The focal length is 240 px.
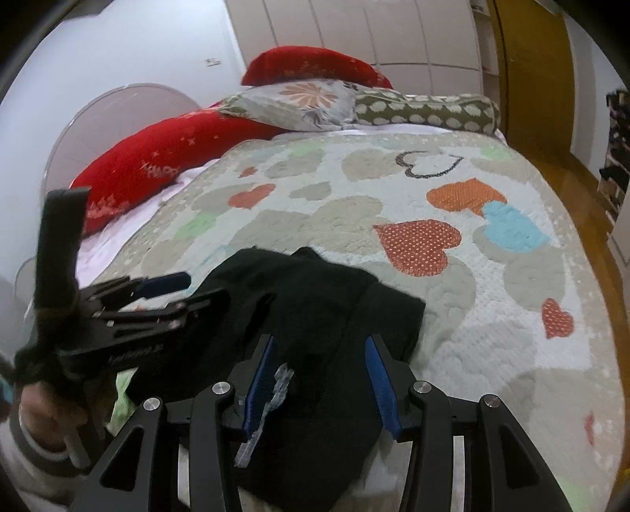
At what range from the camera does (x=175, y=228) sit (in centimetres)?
40.4

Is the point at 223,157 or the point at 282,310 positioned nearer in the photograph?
the point at 282,310

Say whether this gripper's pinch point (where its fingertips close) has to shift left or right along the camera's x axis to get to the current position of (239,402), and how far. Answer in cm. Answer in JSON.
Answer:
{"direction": "left", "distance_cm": 2.7}

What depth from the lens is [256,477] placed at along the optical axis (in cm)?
10.0

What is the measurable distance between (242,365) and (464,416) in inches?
3.39

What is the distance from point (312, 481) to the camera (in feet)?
0.32

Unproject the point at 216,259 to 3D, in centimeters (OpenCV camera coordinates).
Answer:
(-12.9, -2.6, 29.4)

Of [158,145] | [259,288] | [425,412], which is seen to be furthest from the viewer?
[158,145]

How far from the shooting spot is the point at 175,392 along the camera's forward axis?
0.475ft

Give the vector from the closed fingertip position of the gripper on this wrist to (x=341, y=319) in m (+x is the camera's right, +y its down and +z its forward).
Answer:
(0.015, -0.012, 0.020)

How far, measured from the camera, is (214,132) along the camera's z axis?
2.031ft

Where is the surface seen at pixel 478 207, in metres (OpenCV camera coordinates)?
(0.200, -0.089, 0.242)

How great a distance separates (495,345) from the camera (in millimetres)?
144

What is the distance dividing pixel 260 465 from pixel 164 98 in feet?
6.51

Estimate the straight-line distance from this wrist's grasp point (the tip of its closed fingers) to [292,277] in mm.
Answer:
61

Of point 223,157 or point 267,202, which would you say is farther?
point 223,157

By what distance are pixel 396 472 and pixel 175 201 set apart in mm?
618

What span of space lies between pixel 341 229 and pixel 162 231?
369 millimetres

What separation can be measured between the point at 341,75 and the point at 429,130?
0.46 m

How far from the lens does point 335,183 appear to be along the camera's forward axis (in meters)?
0.36

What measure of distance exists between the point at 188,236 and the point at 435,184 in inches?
15.50

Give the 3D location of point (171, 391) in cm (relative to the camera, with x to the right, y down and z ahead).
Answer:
(-10.9, 8.4, 14.5)

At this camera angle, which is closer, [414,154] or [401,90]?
[414,154]

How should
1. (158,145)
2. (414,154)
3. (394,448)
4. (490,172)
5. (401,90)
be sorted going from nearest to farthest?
(394,448), (490,172), (414,154), (158,145), (401,90)

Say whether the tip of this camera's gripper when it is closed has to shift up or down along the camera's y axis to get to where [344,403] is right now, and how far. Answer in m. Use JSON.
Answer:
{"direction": "down", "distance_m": 0.032}

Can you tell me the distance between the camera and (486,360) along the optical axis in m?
0.14

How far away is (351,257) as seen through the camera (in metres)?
0.24
